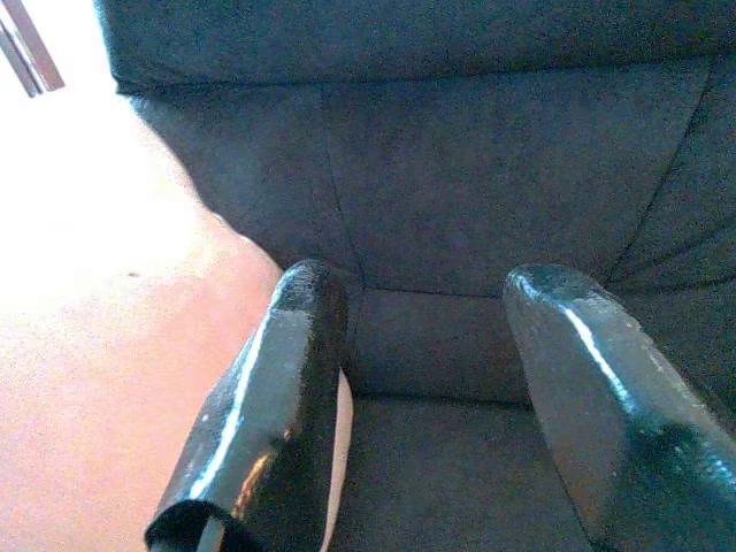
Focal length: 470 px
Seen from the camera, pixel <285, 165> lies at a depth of 41.7cm.
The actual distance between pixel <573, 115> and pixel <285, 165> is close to 24.2cm.
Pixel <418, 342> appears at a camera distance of 44.1cm.
